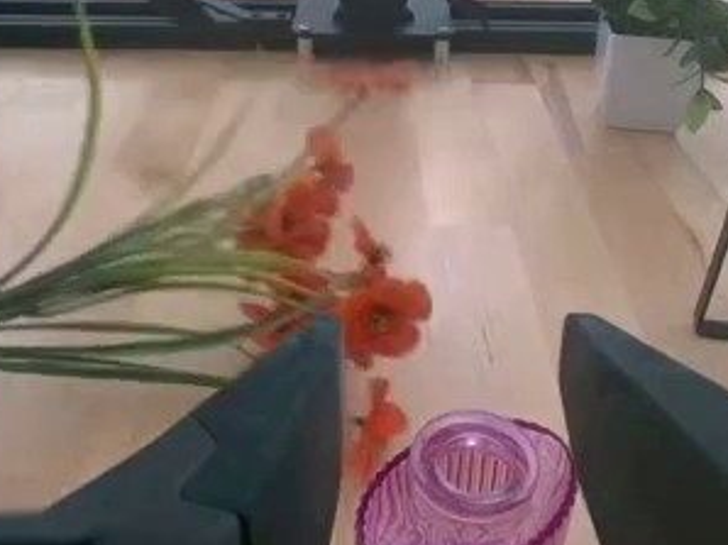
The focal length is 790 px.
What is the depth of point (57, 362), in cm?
32.7
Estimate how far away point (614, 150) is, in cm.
50.8
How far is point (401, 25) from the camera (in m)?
0.612
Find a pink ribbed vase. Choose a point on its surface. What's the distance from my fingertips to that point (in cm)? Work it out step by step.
Where the fingertips would meet: at (468, 357), depth: about 10.9 cm
Pink ribbed vase: at (467, 504), depth: about 20.4 cm
Forward = object depth - fingertip depth = 20.4 - 10.9 = 9.5 cm
Right of the fingertips: about 0.9 cm
Down from the fingertips: about 5.4 cm
Distance = sqrt(forward^2 + right^2 + down^2) = sqrt(9.5^2 + 0.9^2 + 5.4^2) = 11.0 cm
